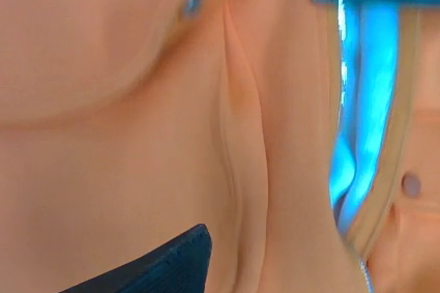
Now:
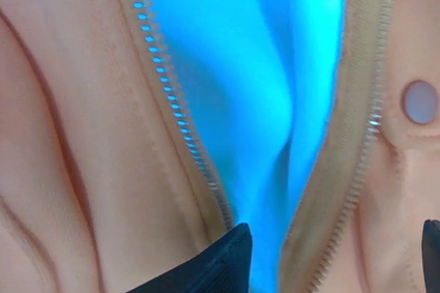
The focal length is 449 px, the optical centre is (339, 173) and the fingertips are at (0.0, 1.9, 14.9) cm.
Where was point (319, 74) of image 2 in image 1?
[370, 156]
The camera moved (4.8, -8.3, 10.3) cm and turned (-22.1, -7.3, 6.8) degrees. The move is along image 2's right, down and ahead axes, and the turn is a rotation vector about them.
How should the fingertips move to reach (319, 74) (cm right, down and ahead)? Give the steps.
Same point in image 1: (370, 156)
Lens distortion: small
Without the rotation = (370, 156) rotated by (22.1, 7.3, -6.8) degrees = (421, -39)
Shift in y = -39 - 74 = -113 px
Pixels from centre = -39 - 173 = -212 px
Depth = (focal length * move down - pixels from centre * move ahead) / shift = (449 * (-8.3) - (-212) * 10.3) / (-113) = (-3726.7 - (-2183.6)) / (-113) = -1543.1 / (-113) = 13.7 cm
Right of the camera = (x - centre x) * depth / focal length = (319 - 339) * 13.7 / 449 = -0.6 cm
Down from the camera = (y - centre y) * depth / focal length = (74 - 173) * 13.7 / 449 = -3.0 cm
Offset = (right, down, depth) - fingertips = (-0.6, -3.0, 13.7) - (0.0, 1.9, 14.9) = (-0.6, -4.9, -1.2) cm
Would the fingertips close on that exact spot? no
